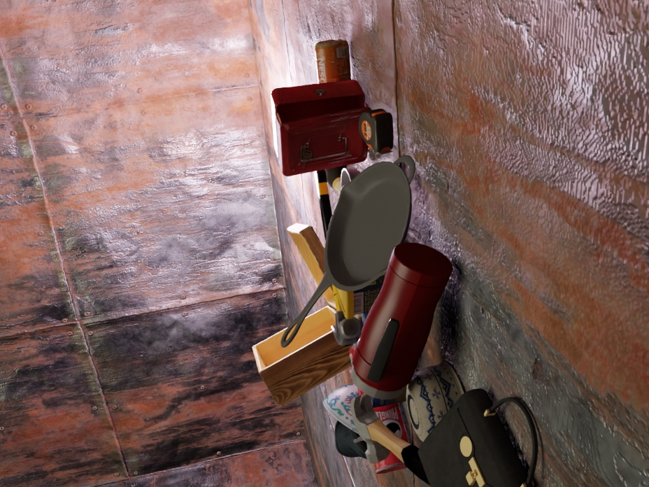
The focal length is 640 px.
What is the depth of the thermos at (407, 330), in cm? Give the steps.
Opposite edges: (430, 246), (367, 395)
True span parallel to the image plane ≈ 20.4 cm
Span in pixels = √((430 − 367)² + (395 − 246)²) = 162 px
Depth = focal length × true span ÷ span in pixels = 640 × 20.4 ÷ 162 = 80.6 cm
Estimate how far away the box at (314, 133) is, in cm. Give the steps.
Opposite edges: (277, 121), (368, 108)
True span parallel to the image plane ≈ 15.4 cm
Span in pixels = √((368 − 277)² + (121 − 108)²) = 92 px
Depth = focal length × true span ÷ span in pixels = 640 × 15.4 ÷ 92 = 107.1 cm
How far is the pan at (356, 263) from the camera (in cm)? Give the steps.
Opposite edges: (412, 158), (283, 346)
True span parallel to the image plane ≈ 33.3 cm
Span in pixels = √((412 − 283)² + (346 − 158)²) = 228 px
Depth = focal length × true span ÷ span in pixels = 640 × 33.3 ÷ 228 = 93.5 cm
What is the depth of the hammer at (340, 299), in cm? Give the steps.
Opposite edges: (323, 171), (355, 343)
True span parallel to the image plane ≈ 31.3 cm
Span in pixels = √((355 − 323)² + (343 − 171)²) = 175 px
Depth = focal length × true span ÷ span in pixels = 640 × 31.3 ÷ 175 = 114.5 cm
